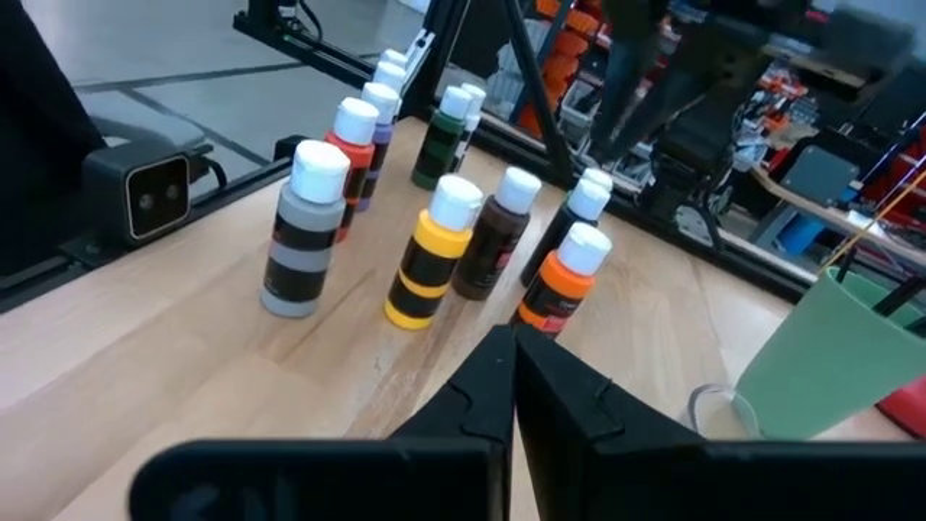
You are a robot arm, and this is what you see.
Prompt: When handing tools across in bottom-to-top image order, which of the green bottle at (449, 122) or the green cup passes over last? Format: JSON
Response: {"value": "the green bottle"}

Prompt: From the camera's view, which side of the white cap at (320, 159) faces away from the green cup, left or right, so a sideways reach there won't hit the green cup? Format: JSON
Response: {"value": "left"}

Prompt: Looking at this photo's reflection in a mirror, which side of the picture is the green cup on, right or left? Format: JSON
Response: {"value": "left"}

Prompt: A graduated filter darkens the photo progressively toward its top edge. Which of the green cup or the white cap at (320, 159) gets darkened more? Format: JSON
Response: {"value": "the white cap"}

